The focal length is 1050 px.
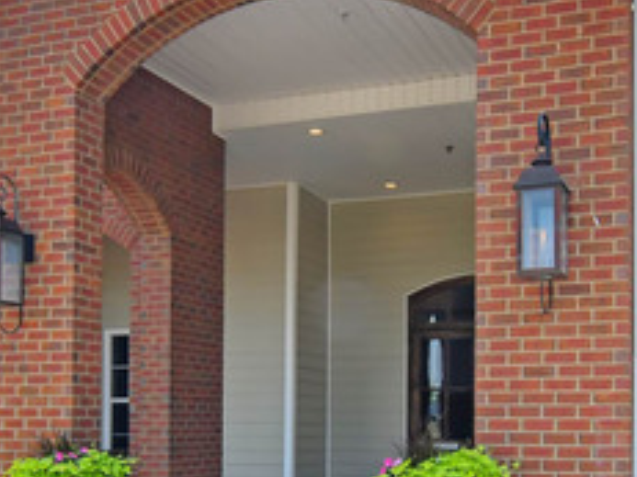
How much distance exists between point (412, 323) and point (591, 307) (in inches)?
282

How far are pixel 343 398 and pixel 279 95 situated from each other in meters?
4.46

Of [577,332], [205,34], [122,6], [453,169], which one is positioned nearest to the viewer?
[577,332]

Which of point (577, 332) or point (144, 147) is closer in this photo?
point (577, 332)

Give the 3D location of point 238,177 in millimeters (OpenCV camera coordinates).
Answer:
(-883, -646, 11751)

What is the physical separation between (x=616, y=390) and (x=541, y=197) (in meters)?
1.05

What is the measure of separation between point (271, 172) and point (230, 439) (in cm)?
308

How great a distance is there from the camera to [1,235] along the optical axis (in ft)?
21.6

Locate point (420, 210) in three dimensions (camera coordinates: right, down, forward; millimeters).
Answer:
(1211, -306, 12600)

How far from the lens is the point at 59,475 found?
238 inches

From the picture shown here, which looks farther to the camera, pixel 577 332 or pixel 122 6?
pixel 122 6

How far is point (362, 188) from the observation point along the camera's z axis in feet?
40.3

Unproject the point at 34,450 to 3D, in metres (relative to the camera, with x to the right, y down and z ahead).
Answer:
(-1.81, 1.35, 6.57)

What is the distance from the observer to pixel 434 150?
10.6 metres

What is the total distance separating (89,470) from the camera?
20.1ft

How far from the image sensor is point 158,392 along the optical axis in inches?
351

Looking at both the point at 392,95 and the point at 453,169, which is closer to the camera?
the point at 392,95

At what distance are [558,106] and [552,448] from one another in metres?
1.80

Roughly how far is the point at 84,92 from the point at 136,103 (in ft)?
5.49

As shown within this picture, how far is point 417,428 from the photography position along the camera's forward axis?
12.4m

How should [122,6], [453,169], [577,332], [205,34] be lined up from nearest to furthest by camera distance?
[577,332], [122,6], [205,34], [453,169]

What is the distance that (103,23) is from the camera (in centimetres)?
687

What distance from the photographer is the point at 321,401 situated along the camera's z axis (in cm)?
1238
